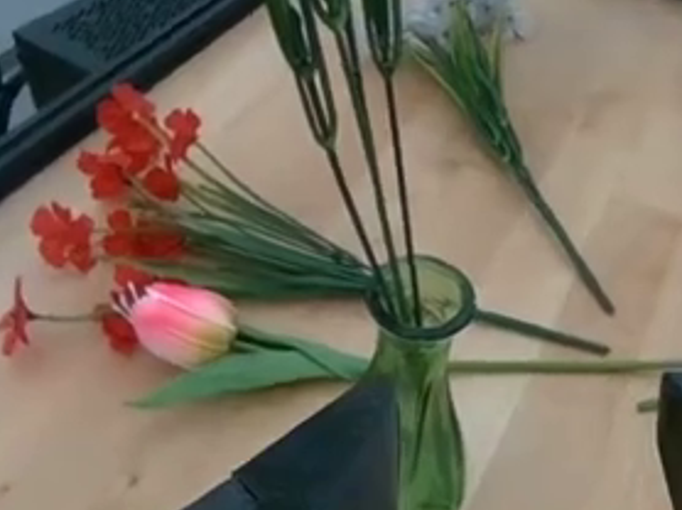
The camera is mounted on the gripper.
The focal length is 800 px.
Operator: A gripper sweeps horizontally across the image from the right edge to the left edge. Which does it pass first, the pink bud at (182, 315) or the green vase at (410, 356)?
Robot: the green vase
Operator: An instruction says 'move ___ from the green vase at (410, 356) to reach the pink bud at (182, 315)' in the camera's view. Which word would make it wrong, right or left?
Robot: right
